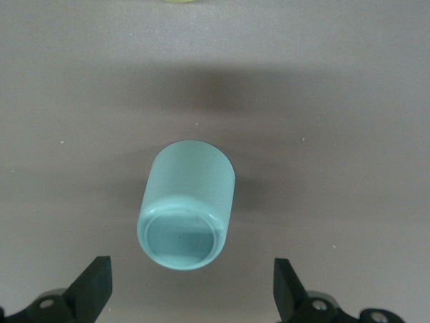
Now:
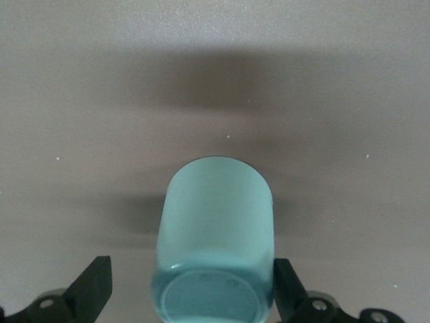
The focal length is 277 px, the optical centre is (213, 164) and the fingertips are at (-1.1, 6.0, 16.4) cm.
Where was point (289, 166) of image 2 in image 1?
[249, 149]
